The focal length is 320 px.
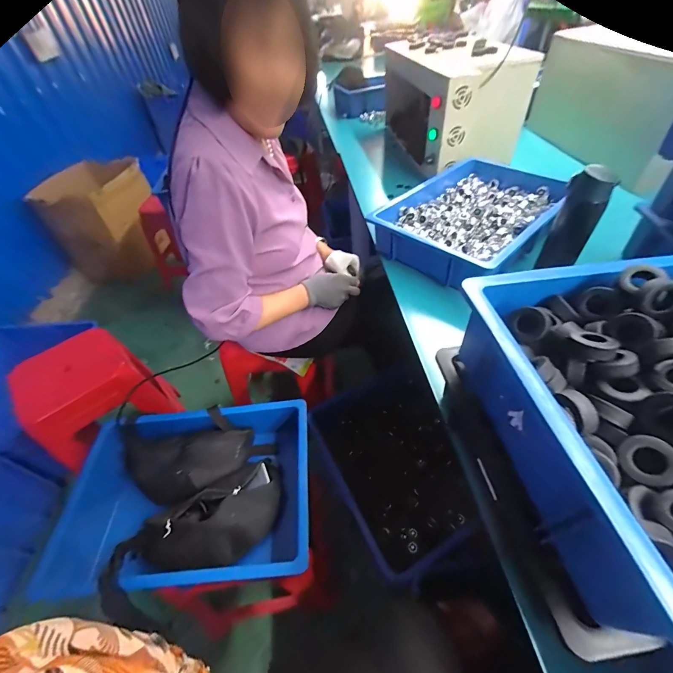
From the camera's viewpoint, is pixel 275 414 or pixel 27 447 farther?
pixel 27 447

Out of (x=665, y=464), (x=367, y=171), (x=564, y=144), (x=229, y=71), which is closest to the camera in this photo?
(x=665, y=464)

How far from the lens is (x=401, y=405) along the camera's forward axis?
3.481ft

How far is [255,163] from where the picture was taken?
0.596m

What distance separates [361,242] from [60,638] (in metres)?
1.526

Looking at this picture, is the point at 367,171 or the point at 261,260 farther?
the point at 367,171

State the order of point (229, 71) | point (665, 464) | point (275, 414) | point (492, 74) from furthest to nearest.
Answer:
1. point (492, 74)
2. point (275, 414)
3. point (229, 71)
4. point (665, 464)

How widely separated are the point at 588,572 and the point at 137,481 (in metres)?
0.737

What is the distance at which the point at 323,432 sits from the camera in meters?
1.052

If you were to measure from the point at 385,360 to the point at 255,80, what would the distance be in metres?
0.796

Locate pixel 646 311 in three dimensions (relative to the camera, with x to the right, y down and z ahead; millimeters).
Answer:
(296, -24, 306)

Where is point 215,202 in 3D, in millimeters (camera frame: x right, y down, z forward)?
(-204, -225, 535)

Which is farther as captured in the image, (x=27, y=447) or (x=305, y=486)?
(x=27, y=447)

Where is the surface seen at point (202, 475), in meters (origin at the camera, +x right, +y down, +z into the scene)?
(-0.267, 0.276, 0.632)

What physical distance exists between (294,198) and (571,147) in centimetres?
97.6

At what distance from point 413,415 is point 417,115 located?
1175mm

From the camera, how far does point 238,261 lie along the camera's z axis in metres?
0.619

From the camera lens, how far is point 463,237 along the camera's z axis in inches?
28.12

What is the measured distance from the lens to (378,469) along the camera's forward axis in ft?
3.283

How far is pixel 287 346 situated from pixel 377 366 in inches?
14.79

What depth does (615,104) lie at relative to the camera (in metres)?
0.890

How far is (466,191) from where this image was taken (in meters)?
0.868

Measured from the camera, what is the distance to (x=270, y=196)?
0.621 meters
